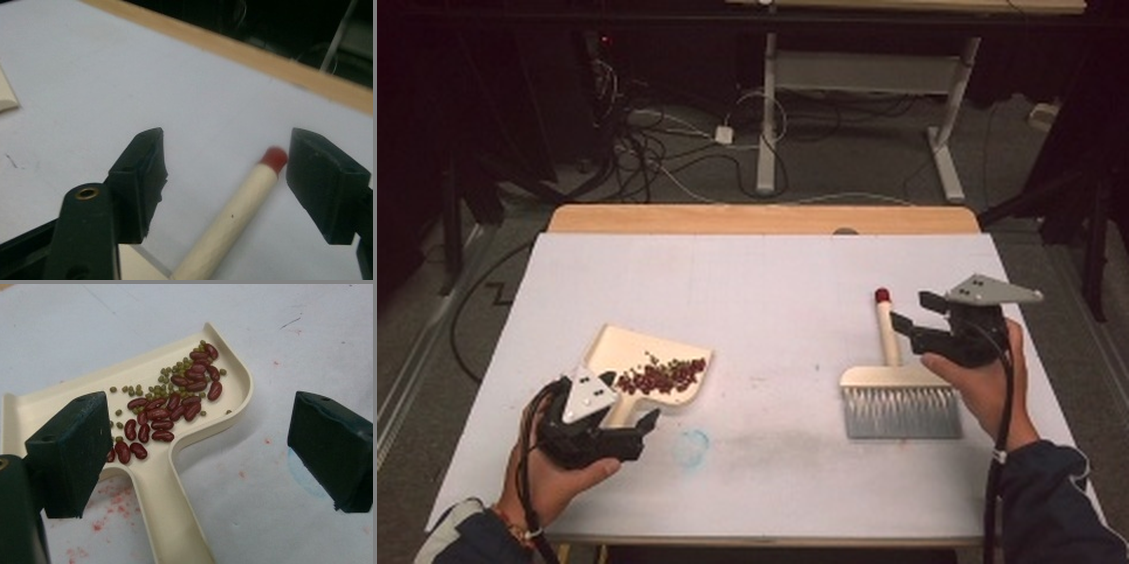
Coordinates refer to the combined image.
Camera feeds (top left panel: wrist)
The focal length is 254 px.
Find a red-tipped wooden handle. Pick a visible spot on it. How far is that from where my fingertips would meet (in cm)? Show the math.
Where the fingertips would meet: pixel (226, 154), depth ≈ 11.2 cm
Red-tipped wooden handle: pixel (233, 219), depth ≈ 19.1 cm
Forward = object depth - fingertip depth = 19.1 - 11.2 = 7.9 cm
Right of the fingertips ≈ 1.2 cm
Down from the fingertips ≈ 5.4 cm
Total distance = sqrt(forward^2 + right^2 + down^2) = sqrt(7.9^2 + 1.2^2 + 5.4^2) = 9.6 cm
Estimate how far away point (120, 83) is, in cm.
32.4
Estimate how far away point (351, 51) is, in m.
1.444
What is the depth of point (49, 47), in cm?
37.6
